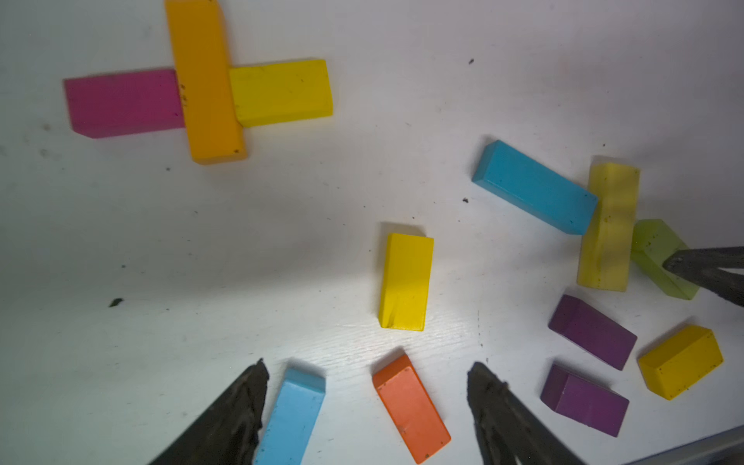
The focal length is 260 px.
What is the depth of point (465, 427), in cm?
19.9
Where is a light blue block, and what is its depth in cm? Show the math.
Position in the image: (291, 419)
Opposite edges: (271, 410), (314, 425)
Apparent size = √((314 - 271)² + (425 - 410)²) = 46 px
True size ≈ 2.9 cm
Depth = focal length × true size / apparent size = 260 × 2.9 / 46 = 16.4 cm
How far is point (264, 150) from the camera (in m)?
0.176
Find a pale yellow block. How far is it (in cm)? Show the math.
Position in the image: (610, 225)
Opposite edges: (601, 289), (616, 163)
Apparent size = √((616 - 601)² + (289 - 163)²) = 127 px
True size ≈ 8.9 cm
Depth = focal length × true size / apparent size = 260 × 8.9 / 127 = 18.2 cm
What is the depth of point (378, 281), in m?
0.187
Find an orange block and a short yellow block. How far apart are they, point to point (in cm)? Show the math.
Orange block: pixel (410, 409), depth ≈ 17.9 cm
Short yellow block: pixel (405, 281), depth ≈ 17.5 cm
Offset in the image plane ≈ 8.3 cm
Depth offset = 17.9 - 17.5 = 0.4 cm
Distance = √(offset in the image plane² + depth offset²) = √(8.3² + 0.4²) = 8.3 cm
